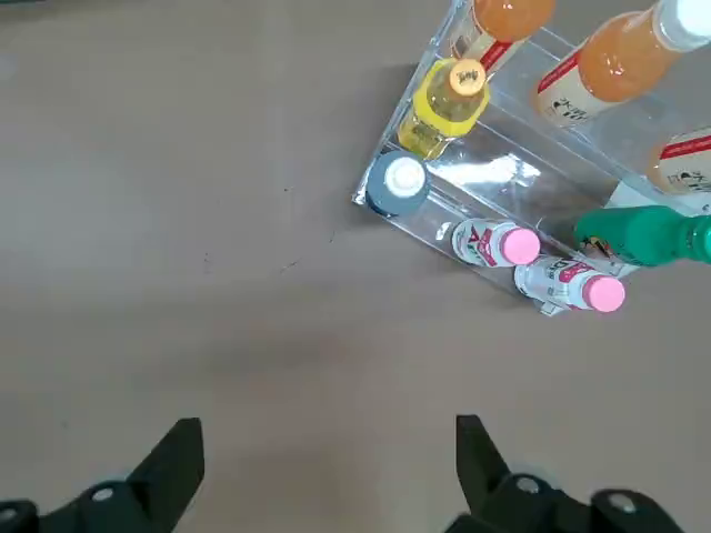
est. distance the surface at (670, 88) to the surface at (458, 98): 0.49 m
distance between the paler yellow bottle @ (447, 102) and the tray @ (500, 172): 0.25 m
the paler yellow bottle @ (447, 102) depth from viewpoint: 0.36 m
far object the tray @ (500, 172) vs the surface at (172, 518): the tray @ (500, 172)
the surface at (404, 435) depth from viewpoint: 0.68 m
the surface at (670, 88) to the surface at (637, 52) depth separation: 0.33 m
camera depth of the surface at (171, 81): 0.63 m
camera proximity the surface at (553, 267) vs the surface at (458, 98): the surface at (458, 98)
